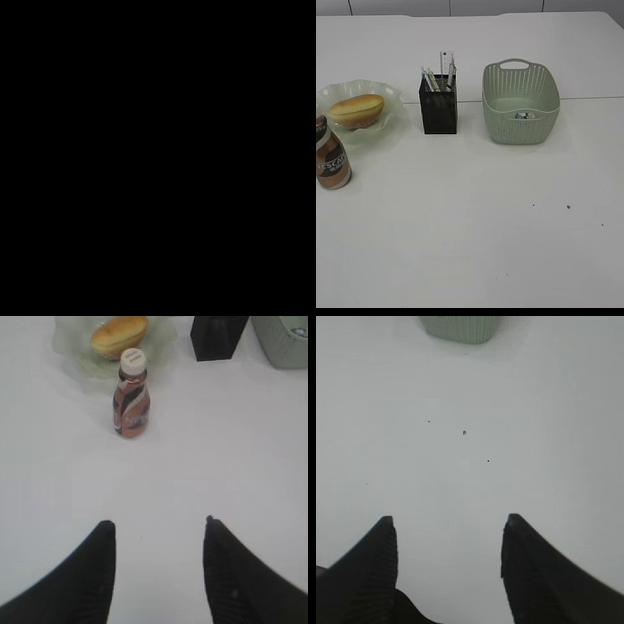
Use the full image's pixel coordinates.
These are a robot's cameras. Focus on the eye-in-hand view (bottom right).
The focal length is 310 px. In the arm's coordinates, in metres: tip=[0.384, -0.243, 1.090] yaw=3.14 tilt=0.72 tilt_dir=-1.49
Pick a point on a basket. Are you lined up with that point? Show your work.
Basket: pixel (459, 327)
Where the gripper would land if lowered straight down: (462, 543)
Error right in the image ≈ 0.004 m
Error up in the image ≈ 0.327 m
Image right, in the arm's axes = (cos(yaw), sin(yaw)) = (cos(3.14), sin(3.14)) = (-1.000, 0.002)
Image up, in the arm's axes = (-sin(yaw), cos(yaw)) = (-0.002, -1.000)
Move = error right × image right + error up × image up = 0.004 × (-1.000, 0.002) + 0.327 × (-0.002, -1.000) = (-0.005, -0.327) m
New position = tip + move = (0.384, -0.243) + (-0.005, -0.327) = (0.379, -0.570) m
Length of the move = √((-0.005)² + (-0.327)²) = 0.327 m
Lined up (within 0.02 m)? 0.327 ≥ 0.02, so no
